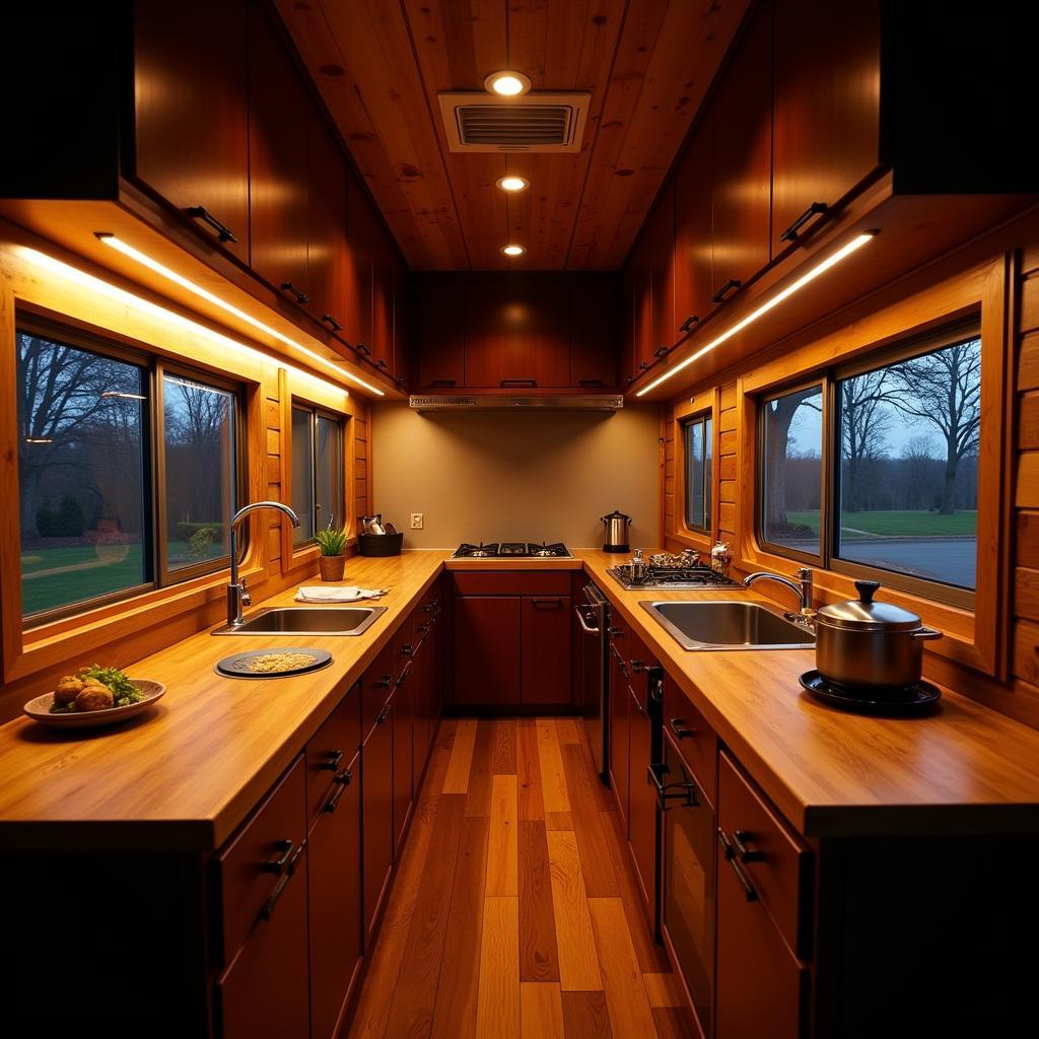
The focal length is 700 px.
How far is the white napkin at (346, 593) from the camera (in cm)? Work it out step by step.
Endpoints: (295, 594), (386, 594)
Physical size: about 35.5 cm
Size in the image = 386 - 295 = 91 px
Depth = focal length * physical size / size in the image = 700 * 35.5 / 91 = 273.1 cm
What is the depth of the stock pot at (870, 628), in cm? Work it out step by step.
Endpoints: (814, 634), (942, 634)
Physical size: about 24.4 cm
Size in the image = 942 - 814 = 128 px
Depth = focal length * physical size / size in the image = 700 * 24.4 / 128 = 133.4 cm
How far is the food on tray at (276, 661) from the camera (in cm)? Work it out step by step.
Endpoints: (245, 665), (316, 659)
Physical size: about 17.9 cm
Size in the image = sqrt((316 - 245)^2 + (665 - 659)^2) = 71 px
Depth = focal length * physical size / size in the image = 700 * 17.9 / 71 = 176.5 cm
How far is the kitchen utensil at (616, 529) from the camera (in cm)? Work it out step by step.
Endpoints: (616, 510), (616, 553)
Physical size: about 27.2 cm
Size in the image = 553 - 510 = 43 px
Depth = focal length * physical size / size in the image = 700 * 27.2 / 43 = 442.8 cm
